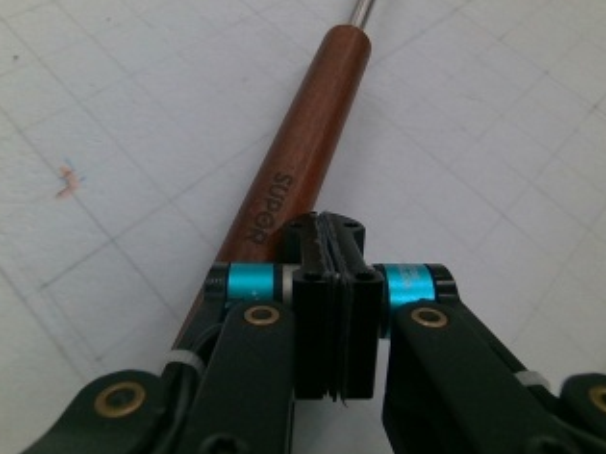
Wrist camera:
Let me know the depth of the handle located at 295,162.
about 10.2 centimetres
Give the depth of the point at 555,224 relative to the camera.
about 14.6 centimetres
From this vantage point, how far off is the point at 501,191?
about 14.8 centimetres
